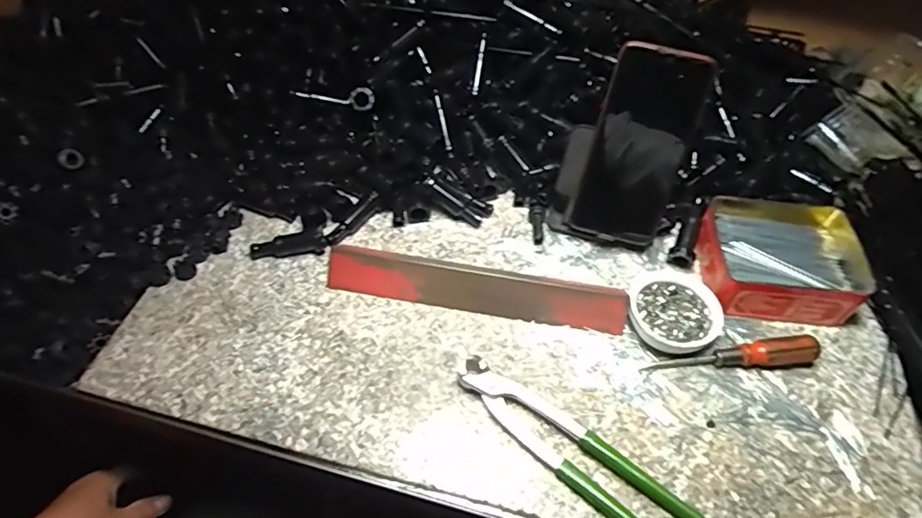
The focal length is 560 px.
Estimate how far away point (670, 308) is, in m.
0.460
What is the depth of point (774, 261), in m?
0.476
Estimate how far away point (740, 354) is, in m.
0.437
